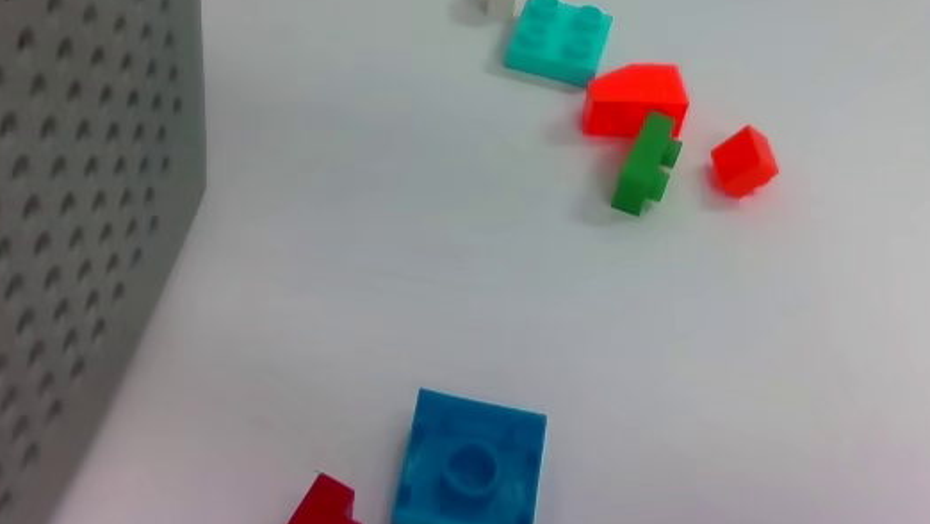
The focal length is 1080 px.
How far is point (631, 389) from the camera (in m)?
0.281
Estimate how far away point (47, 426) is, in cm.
21.8
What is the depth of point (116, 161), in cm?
22.5
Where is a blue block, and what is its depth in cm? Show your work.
Pixel: (469, 469)
Endpoints: (403, 458), (539, 478)
Apparent size = √((539 - 403)² + (478 - 458)²) = 137 px
Physical size ≈ 3.1 cm
Distance = focal length · physical size / apparent size = 1080 · 3.1 / 137 = 24.4 cm
